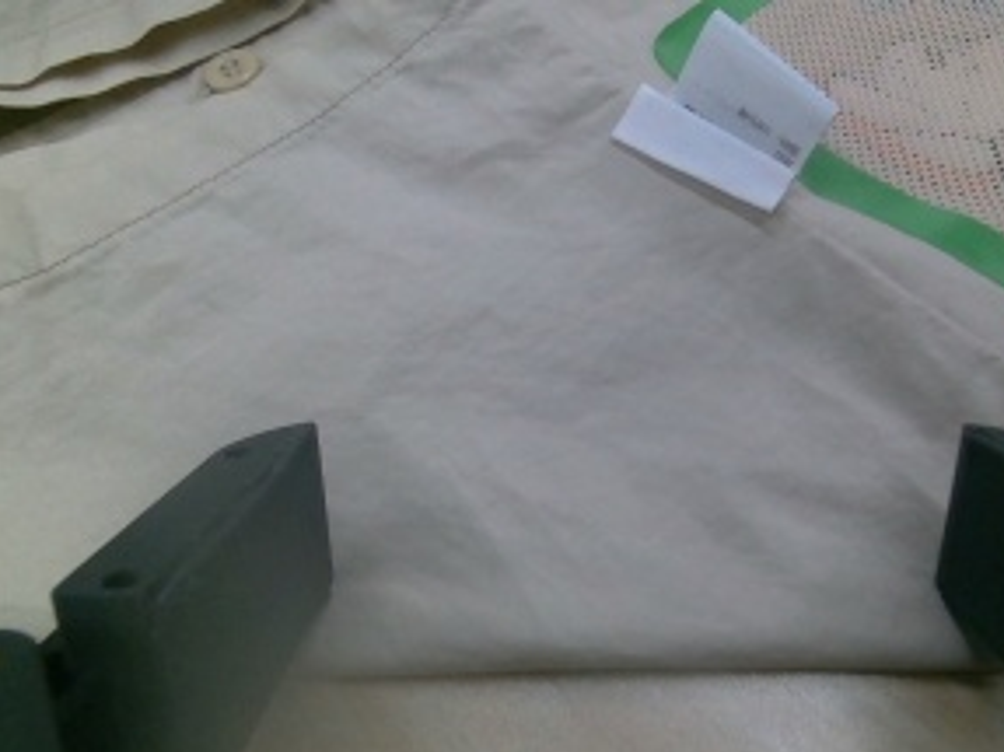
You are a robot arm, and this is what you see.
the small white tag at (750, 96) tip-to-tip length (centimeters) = 2.4
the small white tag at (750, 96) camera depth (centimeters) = 12.0
